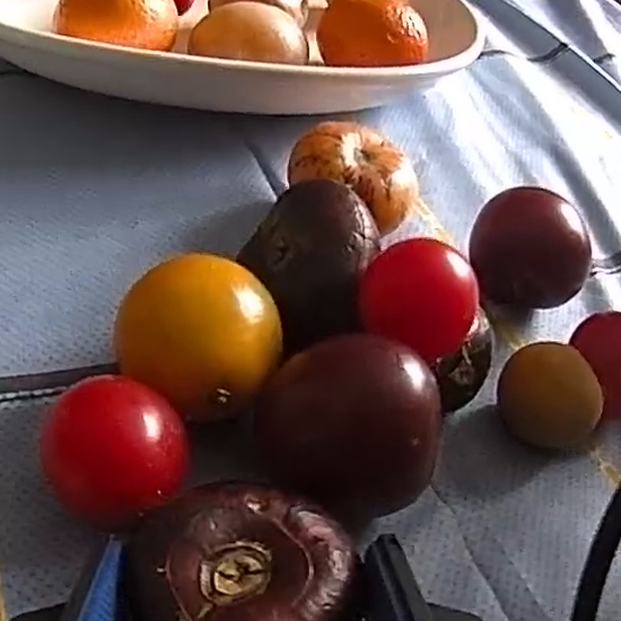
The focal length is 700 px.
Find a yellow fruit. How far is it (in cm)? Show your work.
Position in the image: (199, 332)
Edge pixels: (132, 285), (266, 379)
Size in the image = √((266 − 132)² + (379 − 285)²) = 164 px
Physical size ≈ 3.6 cm
Distance from the camera = focal length × physical size ÷ size in the image = 700 × 3.6 ÷ 164 = 15.4 cm
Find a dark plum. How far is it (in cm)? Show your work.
Position in the image: (348, 426)
Edge pixels: (271, 376), (435, 467)
Size in the image = √((435 − 271)² + (467 − 376)²) = 188 px
Physical size ≈ 3.8 cm
Distance from the camera = focal length × physical size ÷ size in the image = 700 × 3.8 ÷ 188 = 14.1 cm
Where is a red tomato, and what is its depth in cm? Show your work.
Position in the image: (114, 448)
Edge pixels: (53, 495), (169, 405)
Size in the image = √((169 − 53)² + (495 − 405)²) = 147 px
Physical size ≈ 2.9 cm
Distance from the camera = focal length × physical size ÷ size in the image = 700 × 2.9 ÷ 147 = 13.8 cm
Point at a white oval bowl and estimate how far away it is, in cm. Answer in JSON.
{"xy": [29, 36], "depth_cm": 20.9}
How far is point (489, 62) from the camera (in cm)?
33.7
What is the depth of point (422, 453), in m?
0.135
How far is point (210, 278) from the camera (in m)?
0.149
